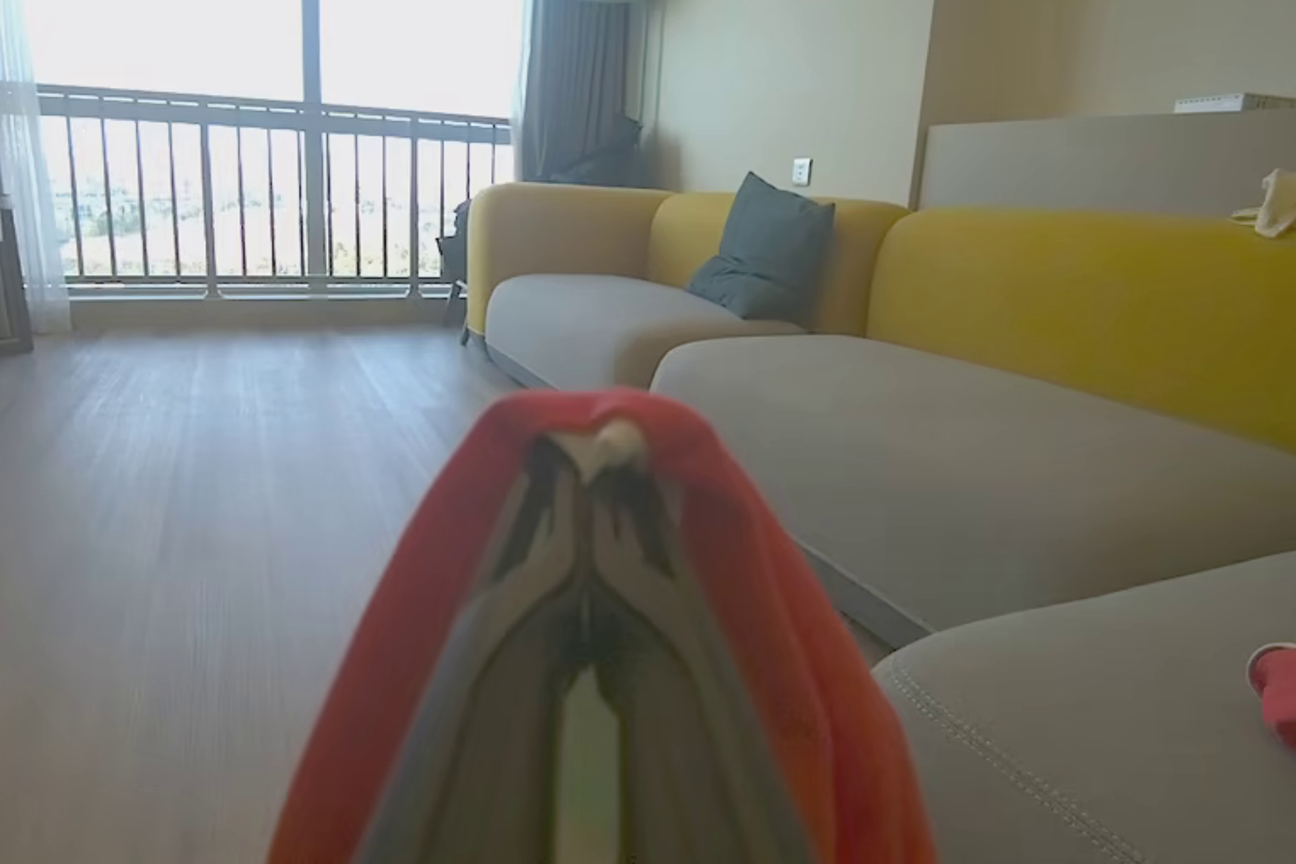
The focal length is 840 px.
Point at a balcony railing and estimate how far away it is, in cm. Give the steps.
Position in the image: (255, 176)
Edge pixels: (263, 286), (276, 102)
Apparent span = √((276 - 263)² + (286 - 102)²) = 184 px
Actual span ≈ 73.3 cm
Distance from the camera = focal length × actual span / apparent span = 840 × 73.3 / 184 = 334.6 cm
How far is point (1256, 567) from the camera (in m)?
0.72
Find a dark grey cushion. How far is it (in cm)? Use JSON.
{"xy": [773, 245], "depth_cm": 210.5}
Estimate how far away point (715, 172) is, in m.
3.15
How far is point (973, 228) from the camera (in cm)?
172.3
